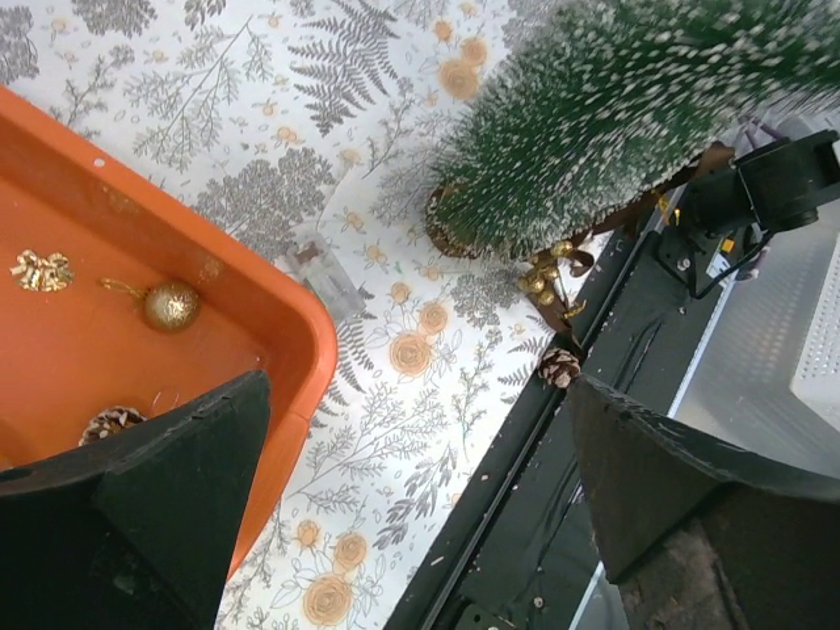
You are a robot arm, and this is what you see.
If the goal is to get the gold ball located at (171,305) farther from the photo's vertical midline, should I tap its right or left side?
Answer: right
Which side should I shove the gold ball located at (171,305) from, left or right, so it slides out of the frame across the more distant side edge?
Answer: left
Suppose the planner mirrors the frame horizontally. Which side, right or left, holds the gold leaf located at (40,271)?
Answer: right
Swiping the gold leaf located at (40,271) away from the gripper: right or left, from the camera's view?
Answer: left
